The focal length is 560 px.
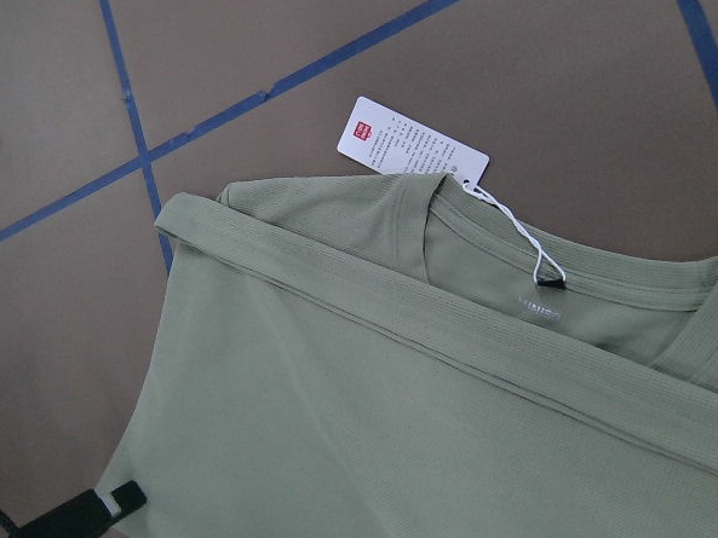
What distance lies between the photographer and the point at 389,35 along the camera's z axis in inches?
14.55

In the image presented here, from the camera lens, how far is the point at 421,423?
0.363 metres

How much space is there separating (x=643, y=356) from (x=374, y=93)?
0.231 metres

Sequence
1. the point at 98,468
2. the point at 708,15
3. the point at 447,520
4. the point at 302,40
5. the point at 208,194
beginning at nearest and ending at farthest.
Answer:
the point at 708,15 → the point at 447,520 → the point at 302,40 → the point at 208,194 → the point at 98,468

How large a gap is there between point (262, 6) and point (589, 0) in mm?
224

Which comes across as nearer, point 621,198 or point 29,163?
point 621,198

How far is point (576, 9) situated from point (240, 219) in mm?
261

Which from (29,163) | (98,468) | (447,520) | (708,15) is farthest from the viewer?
(29,163)

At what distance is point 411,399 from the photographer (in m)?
0.366

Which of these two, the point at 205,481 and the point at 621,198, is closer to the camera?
the point at 621,198

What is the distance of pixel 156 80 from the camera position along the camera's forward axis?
0.452 m

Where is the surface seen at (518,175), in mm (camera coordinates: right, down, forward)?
(96, -56, 337)

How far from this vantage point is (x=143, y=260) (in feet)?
1.511

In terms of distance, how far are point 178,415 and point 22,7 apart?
0.411m

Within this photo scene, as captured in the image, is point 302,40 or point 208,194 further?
point 208,194

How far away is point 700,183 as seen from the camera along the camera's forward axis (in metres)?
0.298

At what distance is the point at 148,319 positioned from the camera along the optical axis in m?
0.459

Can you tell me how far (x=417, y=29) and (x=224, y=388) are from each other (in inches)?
11.50

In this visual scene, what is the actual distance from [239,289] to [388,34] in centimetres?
21.0

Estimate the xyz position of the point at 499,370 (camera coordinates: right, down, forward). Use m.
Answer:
(0.085, 0.062, 0.342)

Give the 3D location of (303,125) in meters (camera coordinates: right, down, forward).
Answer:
(-0.040, -0.102, 0.396)

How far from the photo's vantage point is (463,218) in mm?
351

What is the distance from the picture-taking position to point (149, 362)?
18.10 inches
